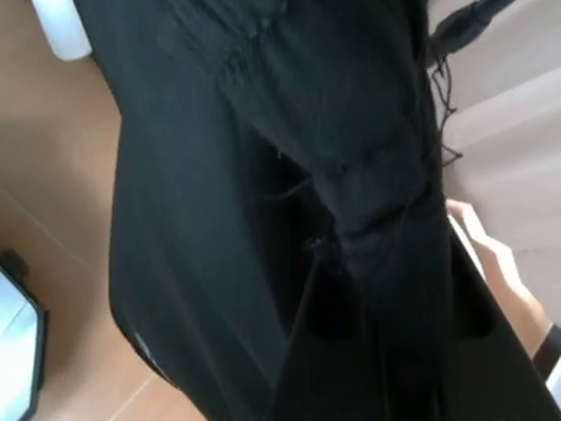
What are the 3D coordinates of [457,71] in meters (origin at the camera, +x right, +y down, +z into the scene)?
(0.363, -0.286, 0.913)

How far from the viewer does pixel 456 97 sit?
3.188 ft

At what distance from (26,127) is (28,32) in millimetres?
207

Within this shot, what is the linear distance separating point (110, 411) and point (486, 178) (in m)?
1.00

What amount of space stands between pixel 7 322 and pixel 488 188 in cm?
101.4

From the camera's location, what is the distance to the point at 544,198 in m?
0.98

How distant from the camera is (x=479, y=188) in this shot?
1.14 m

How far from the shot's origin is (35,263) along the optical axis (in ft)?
3.29

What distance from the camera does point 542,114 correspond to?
823mm

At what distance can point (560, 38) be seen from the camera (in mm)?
685

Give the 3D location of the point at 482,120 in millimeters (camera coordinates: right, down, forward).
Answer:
(438, -196, 960)

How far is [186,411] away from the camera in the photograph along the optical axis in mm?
1068

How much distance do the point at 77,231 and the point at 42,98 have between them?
290 mm

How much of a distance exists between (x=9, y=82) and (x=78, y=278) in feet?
1.41

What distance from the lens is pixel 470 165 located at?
109.8 cm

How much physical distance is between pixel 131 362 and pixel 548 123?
98.8cm

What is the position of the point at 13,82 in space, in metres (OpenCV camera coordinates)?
(-0.545, -0.264, 1.043)

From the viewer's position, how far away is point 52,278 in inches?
39.79
